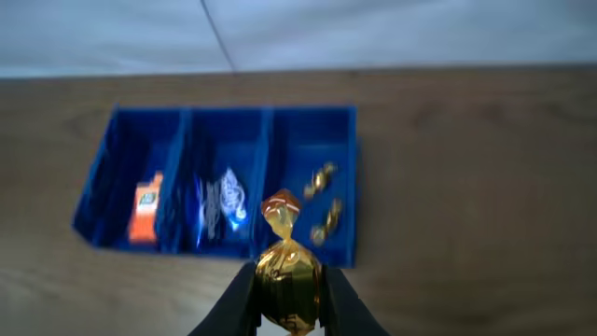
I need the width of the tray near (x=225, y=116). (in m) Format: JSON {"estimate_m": 0.170}
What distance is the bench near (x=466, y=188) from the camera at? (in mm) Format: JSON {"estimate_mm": 370}
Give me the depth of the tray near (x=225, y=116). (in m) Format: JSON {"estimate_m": 0.369}
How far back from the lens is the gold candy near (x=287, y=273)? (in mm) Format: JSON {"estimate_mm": 85}
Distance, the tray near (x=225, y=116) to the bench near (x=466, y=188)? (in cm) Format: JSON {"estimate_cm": 30.6}
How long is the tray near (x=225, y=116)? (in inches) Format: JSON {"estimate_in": 11.6}
